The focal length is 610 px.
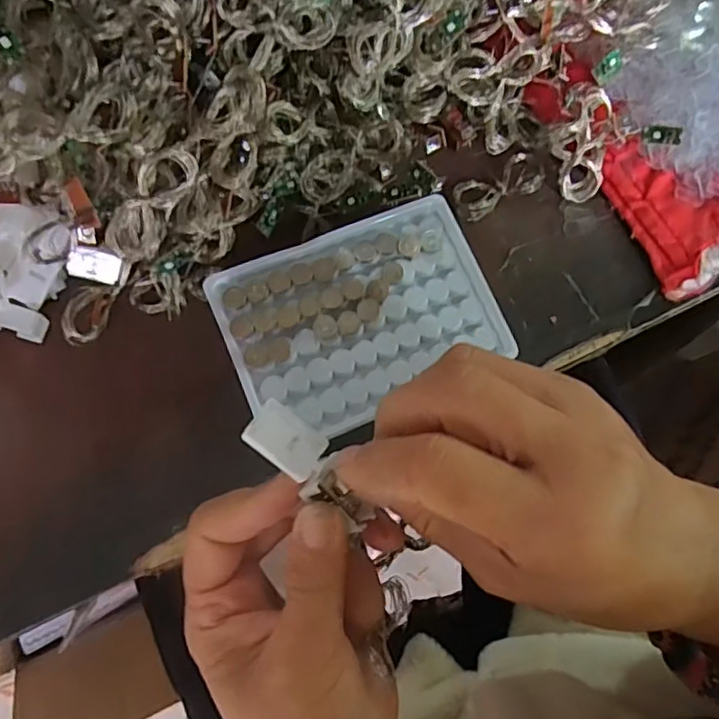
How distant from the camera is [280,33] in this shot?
0.268 metres

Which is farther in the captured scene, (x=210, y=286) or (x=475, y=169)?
(x=475, y=169)

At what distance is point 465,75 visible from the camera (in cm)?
31.7

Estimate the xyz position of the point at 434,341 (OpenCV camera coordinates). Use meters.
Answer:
(0.037, -0.009, 0.298)

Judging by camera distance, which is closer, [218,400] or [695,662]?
[695,662]

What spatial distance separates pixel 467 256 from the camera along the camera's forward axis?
12.14 inches

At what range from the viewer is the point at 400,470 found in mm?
177

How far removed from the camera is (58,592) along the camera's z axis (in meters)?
0.285

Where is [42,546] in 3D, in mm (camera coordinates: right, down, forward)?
(-153, 90, 292)

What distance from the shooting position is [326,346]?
29.6cm

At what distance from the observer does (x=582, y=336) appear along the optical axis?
0.326 meters

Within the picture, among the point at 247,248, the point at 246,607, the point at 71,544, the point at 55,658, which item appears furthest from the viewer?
the point at 55,658

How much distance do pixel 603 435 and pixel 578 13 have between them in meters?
0.283

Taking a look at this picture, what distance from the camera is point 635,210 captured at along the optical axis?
13.36 inches

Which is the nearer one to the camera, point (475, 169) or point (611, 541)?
point (611, 541)

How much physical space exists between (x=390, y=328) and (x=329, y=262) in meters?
0.045

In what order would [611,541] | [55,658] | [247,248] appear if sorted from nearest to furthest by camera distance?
[611,541]
[247,248]
[55,658]

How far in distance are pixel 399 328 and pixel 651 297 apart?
0.145 m

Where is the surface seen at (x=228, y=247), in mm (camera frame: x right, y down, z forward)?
(-69, -59, 319)

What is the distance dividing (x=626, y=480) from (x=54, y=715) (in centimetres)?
78.7

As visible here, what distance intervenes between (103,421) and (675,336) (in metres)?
0.720

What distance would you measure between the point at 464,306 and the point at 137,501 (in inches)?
7.36

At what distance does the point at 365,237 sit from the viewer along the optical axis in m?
0.307
